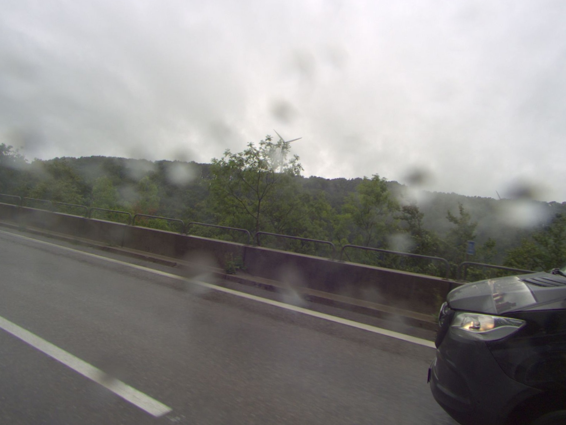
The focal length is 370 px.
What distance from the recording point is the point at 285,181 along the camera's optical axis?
1564cm

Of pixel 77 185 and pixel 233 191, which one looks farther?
pixel 77 185

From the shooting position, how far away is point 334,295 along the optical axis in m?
8.09

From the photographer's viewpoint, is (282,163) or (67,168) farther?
(67,168)

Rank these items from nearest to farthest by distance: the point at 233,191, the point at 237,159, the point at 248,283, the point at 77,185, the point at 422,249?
the point at 248,283
the point at 422,249
the point at 237,159
the point at 233,191
the point at 77,185

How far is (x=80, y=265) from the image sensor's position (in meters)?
8.56

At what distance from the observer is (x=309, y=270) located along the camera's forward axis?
8.47 m

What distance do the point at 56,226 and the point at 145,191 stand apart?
21462 mm

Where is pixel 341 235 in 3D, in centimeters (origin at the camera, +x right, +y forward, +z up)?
(303, 1854, -112)

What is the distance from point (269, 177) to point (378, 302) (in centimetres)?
1042

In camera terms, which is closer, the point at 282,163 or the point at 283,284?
the point at 283,284

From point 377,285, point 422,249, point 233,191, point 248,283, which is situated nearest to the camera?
point 377,285

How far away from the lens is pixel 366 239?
1803 centimetres

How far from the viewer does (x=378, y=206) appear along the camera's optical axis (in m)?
17.3

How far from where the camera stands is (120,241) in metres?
12.2

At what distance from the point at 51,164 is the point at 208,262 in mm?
29167

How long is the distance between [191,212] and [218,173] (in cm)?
1238

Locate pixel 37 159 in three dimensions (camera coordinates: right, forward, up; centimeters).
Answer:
(-2326, 3574, 482)

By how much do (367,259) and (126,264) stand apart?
10.7 m

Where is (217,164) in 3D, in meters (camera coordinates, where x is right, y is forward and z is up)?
(-2.87, 16.32, 2.04)

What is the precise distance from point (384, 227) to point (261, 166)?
6.87 metres

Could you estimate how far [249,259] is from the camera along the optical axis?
942 centimetres

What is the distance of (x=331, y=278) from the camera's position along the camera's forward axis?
323 inches
